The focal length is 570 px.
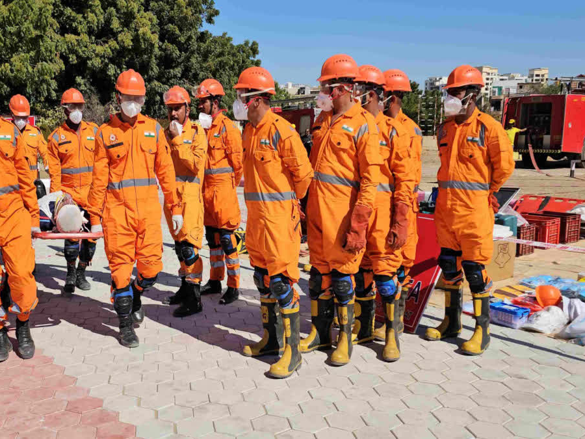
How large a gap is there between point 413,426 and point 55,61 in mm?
20699

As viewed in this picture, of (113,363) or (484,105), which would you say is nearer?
(113,363)

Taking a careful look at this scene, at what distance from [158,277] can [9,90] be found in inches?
605

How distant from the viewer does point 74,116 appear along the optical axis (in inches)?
258

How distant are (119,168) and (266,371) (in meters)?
2.07

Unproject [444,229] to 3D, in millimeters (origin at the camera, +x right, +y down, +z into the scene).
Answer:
(1280, 88, 4851)

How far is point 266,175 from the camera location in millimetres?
4215

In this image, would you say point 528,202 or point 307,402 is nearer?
point 307,402

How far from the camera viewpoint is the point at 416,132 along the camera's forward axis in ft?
17.0

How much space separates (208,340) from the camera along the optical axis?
16.7 ft

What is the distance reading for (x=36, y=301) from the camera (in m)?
4.75

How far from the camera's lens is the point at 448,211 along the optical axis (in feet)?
15.6

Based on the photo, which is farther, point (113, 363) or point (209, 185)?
point (209, 185)

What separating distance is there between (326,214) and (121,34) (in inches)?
932

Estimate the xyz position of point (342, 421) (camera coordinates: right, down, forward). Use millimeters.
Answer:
(313, 1282, 3611)

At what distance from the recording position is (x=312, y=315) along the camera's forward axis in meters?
4.89

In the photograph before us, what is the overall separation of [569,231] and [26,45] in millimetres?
16744

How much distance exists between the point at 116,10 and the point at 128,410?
25.4 meters

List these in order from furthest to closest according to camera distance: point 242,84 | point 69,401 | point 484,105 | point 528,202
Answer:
point 528,202
point 484,105
point 242,84
point 69,401

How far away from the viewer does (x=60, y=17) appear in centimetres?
2435

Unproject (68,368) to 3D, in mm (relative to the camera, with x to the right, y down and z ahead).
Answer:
(-1785, 1187, 4413)

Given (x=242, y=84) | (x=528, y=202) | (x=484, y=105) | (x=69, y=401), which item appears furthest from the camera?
(x=528, y=202)

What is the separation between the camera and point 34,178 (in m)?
5.08
